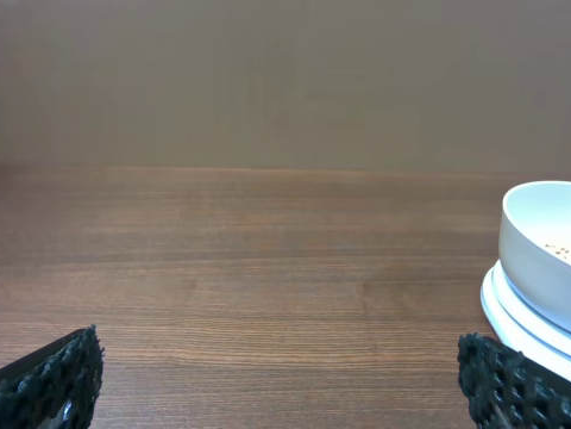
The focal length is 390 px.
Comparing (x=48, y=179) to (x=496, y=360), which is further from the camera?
(x=48, y=179)

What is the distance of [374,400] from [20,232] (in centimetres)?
41.4

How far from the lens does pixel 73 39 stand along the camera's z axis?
0.52 metres

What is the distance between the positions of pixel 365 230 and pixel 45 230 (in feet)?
1.22

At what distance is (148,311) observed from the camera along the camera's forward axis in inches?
13.29

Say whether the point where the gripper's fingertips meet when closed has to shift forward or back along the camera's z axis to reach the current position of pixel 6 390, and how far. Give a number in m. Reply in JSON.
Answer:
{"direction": "back", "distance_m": 0.030}

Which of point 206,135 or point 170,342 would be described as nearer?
point 170,342

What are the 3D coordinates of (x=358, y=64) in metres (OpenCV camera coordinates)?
(0.103, -0.210, 0.540)

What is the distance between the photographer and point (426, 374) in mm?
288

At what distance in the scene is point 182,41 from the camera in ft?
1.72

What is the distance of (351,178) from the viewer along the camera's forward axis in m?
0.59

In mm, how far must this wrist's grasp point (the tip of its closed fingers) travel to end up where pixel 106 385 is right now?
235

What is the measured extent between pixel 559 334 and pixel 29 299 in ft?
1.42

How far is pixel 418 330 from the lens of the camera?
1.072 feet

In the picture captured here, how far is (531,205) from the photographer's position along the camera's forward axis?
348 millimetres

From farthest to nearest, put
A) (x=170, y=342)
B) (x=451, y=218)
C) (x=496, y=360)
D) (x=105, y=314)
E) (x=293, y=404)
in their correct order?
(x=451, y=218) → (x=105, y=314) → (x=170, y=342) → (x=293, y=404) → (x=496, y=360)

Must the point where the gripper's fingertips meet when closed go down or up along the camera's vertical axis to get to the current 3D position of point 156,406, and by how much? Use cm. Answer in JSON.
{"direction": "down", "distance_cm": 9.6}

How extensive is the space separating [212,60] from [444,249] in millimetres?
393

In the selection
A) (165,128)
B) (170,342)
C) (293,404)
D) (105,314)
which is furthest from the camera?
(165,128)

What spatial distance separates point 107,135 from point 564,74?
0.68m

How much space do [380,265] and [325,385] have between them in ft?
0.53

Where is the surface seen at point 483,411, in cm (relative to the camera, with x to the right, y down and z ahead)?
(4.6, 4.6, 8.8)

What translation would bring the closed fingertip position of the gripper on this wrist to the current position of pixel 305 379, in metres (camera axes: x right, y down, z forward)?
(0.014, 0.087, 0.187)

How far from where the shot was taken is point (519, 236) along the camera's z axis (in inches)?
10.85

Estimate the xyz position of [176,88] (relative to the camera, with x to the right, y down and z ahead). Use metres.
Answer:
(-0.156, -0.180, 0.555)

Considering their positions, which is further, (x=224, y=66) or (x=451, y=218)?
(x=224, y=66)

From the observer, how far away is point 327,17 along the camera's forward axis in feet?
1.67
